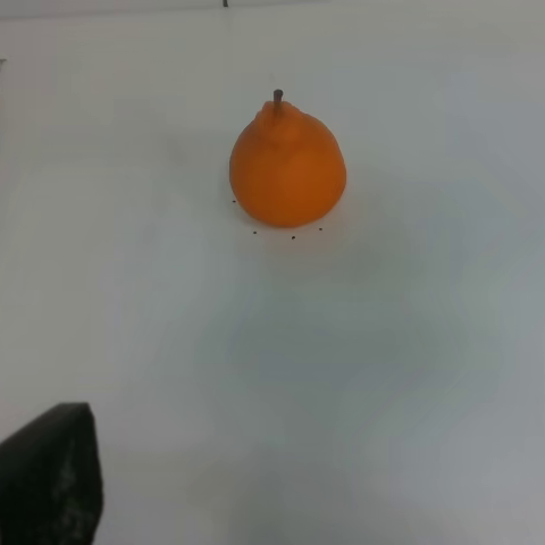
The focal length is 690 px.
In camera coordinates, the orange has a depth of 46 centimeters.
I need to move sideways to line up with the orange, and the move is 2 centimeters left.
